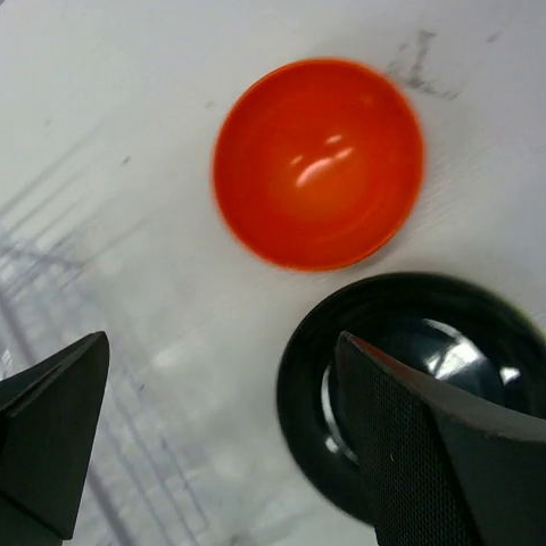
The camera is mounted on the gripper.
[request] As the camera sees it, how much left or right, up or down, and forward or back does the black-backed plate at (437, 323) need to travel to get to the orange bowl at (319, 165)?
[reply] Left 6.0 centimetres, then up 9.1 centimetres, then forward 2.0 centimetres
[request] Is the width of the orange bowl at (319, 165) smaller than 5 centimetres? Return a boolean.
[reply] False
